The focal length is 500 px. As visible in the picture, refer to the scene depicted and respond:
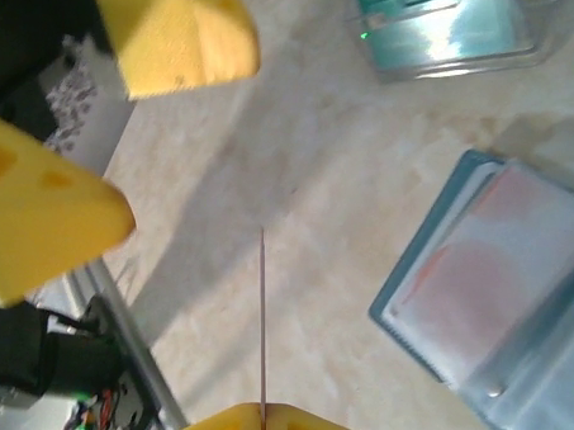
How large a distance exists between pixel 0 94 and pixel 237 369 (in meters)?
0.251

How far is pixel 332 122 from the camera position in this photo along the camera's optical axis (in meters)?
0.358

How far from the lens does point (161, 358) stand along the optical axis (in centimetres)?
42.7

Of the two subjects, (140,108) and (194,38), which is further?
(140,108)

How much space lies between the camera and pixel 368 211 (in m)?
0.309

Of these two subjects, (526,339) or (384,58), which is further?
(384,58)

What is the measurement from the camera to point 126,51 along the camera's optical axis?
0.167 metres

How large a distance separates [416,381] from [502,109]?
0.476 feet

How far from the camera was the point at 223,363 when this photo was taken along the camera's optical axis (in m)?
0.364

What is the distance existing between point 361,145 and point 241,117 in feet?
0.517

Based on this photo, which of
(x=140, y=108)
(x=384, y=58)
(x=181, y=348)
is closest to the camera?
(x=384, y=58)

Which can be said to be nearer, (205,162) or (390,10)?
(390,10)

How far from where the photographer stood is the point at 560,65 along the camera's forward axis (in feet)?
0.817

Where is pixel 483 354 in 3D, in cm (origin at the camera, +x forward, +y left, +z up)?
(21.8, -8.5, -6.1)

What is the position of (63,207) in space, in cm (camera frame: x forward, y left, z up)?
(9.7, 4.4, 0.2)

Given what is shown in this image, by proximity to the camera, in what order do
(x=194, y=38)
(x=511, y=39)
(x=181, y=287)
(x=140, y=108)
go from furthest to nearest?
(x=140, y=108) → (x=181, y=287) → (x=511, y=39) → (x=194, y=38)

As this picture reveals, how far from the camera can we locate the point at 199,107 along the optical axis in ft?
1.702

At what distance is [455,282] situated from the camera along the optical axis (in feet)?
0.777

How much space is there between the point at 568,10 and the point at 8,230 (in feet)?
0.887

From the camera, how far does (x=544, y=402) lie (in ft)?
0.649

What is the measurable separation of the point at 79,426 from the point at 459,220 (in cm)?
43.1

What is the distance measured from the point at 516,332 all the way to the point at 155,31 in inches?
7.16

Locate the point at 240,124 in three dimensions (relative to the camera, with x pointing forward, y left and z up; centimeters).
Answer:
(44.9, 4.2, 8.0)
